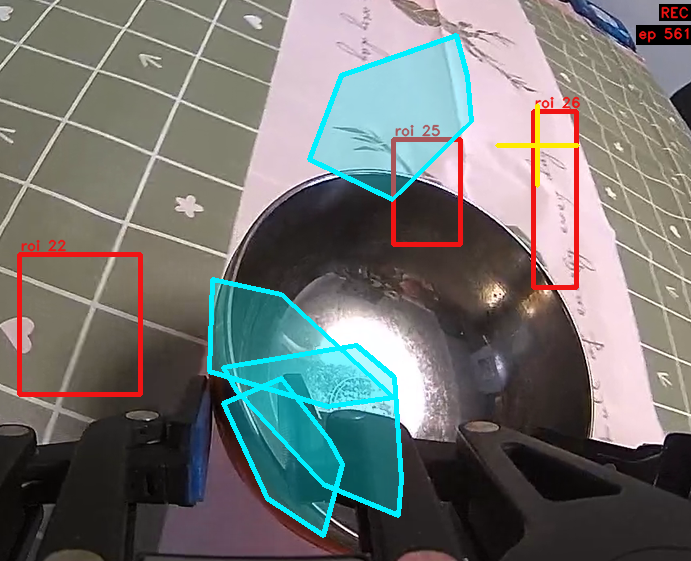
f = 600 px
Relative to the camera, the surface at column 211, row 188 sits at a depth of 29.0cm.
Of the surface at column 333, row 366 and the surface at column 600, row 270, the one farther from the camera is the surface at column 600, row 270.
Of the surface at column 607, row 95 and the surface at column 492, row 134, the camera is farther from the surface at column 607, row 95.
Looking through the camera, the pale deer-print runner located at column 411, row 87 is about 43.8cm away.
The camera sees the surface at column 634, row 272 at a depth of 44.6cm.
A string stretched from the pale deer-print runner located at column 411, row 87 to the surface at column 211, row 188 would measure 21.4cm.
